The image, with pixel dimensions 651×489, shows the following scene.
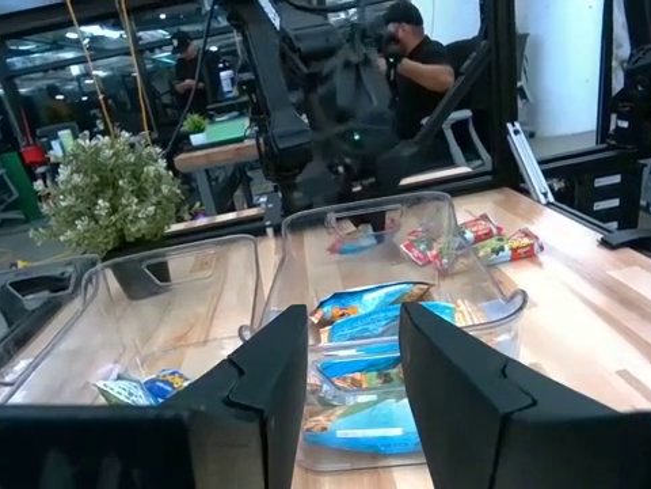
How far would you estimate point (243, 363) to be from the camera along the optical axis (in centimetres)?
7.3

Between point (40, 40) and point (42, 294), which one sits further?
point (40, 40)

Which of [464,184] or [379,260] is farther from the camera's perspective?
[464,184]

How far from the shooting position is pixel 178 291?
0.600 meters

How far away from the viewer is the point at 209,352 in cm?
44.3

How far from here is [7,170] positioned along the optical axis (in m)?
3.523

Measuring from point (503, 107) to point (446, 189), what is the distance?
155 mm

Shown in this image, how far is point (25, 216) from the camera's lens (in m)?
3.632

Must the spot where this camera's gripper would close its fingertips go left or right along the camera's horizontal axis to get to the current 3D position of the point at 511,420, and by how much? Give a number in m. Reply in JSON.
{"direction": "right", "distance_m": 0.017}

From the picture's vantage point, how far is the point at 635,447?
0.038 meters

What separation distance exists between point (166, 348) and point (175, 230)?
35.9 cm

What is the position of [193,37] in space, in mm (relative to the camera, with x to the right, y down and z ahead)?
(-1014, -1584, 3341)

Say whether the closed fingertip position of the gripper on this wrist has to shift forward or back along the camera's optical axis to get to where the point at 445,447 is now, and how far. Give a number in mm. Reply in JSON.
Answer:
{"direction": "back", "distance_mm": 31}

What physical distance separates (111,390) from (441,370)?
0.345 metres

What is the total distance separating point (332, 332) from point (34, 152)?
400.8 cm

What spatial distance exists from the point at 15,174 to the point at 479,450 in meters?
4.377

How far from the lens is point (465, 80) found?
2.284 ft

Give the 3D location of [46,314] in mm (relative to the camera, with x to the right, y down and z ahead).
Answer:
(-383, 96, 589)

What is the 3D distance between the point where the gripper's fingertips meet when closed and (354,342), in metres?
0.259

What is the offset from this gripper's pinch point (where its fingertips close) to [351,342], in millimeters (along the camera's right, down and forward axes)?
(14, 61, 252)

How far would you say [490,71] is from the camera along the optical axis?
69.2 centimetres

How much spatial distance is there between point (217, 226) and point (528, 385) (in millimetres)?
766

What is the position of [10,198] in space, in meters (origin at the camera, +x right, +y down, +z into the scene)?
(-2.626, -0.378, 3.573)

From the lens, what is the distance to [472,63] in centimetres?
69.0

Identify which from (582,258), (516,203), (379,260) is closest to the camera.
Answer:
(582,258)

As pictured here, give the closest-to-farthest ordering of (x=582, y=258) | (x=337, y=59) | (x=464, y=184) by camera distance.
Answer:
(x=582, y=258) < (x=337, y=59) < (x=464, y=184)

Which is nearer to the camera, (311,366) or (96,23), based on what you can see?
(311,366)
